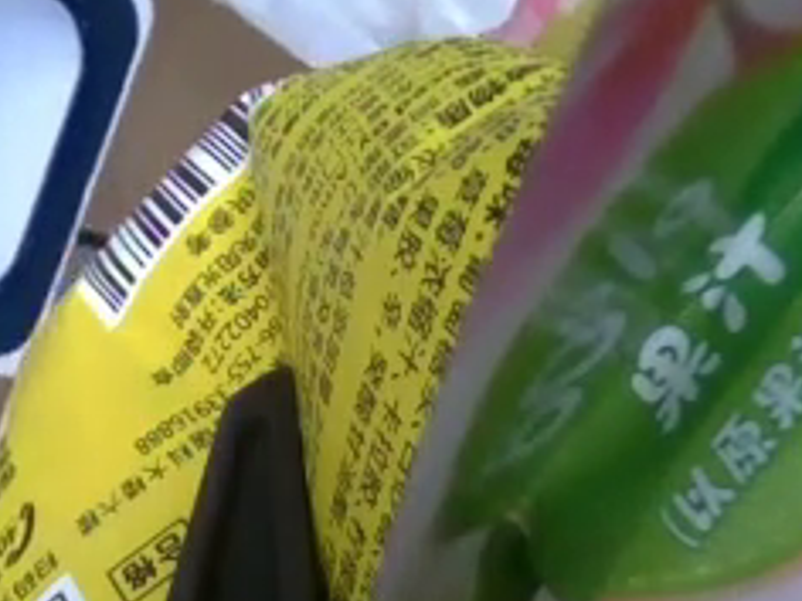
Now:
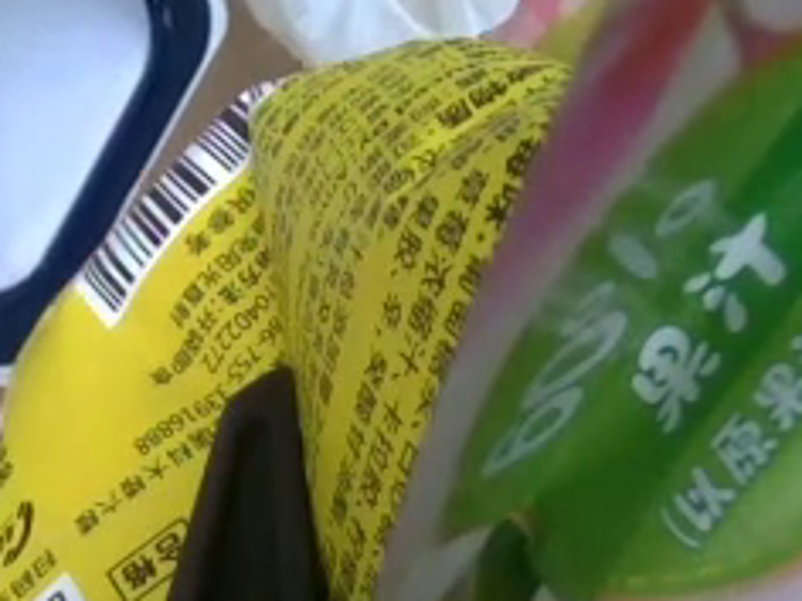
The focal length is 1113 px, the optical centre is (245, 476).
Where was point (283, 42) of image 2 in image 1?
[236, 12]
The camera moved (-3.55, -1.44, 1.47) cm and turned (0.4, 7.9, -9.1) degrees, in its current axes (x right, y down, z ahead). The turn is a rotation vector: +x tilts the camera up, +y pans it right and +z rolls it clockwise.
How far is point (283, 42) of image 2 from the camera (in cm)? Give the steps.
In image 1: (236, 12)
Lens distortion: small
Without the rotation = (236, 12) rotated by (-0.4, -7.9, 9.1) degrees = (156, 11)
Shift in x = 156 - 283 = -127 px
Pixels from centre = 156 - 245 = -89 px
Depth = (focal length * move right - pixels from centre * move ahead) / shift = (1113 * (-3.55) - (-89) * 1.47) / (-127) = (-3951.15 - (-130.83)) / (-127) = -3820.32 / (-127) = 30.1 cm
